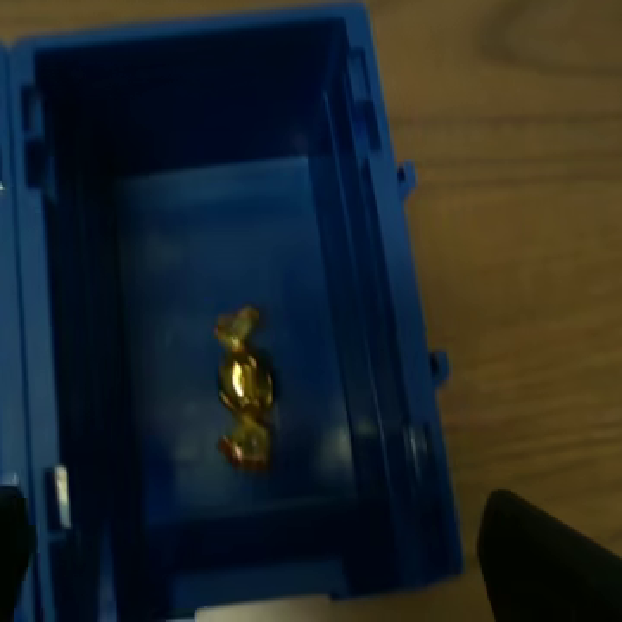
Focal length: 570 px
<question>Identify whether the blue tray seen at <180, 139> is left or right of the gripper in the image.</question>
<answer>left</answer>
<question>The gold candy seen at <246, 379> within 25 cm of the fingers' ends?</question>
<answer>yes</answer>
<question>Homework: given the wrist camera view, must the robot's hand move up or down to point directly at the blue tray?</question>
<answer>up</answer>
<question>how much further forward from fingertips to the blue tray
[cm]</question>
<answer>14 cm</answer>
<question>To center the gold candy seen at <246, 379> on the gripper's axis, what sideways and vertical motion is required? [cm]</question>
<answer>left 1 cm, then down 4 cm</answer>
